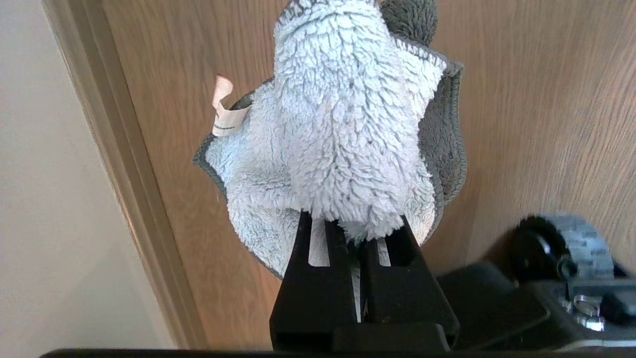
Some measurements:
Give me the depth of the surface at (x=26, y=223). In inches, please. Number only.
11.6
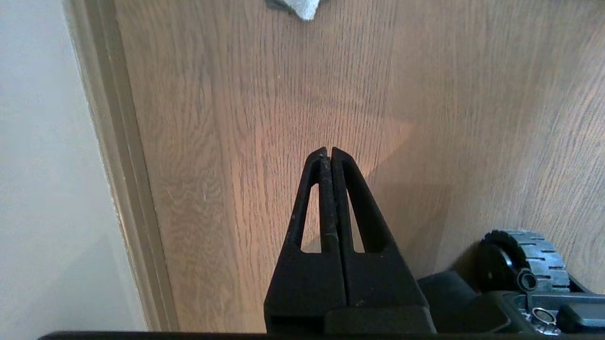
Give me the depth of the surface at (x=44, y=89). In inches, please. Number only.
12.3
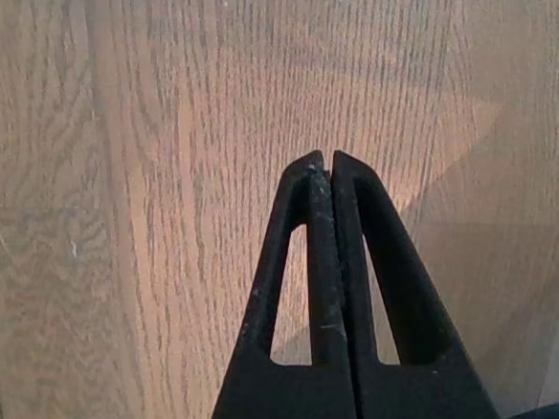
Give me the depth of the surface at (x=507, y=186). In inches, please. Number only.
19.3
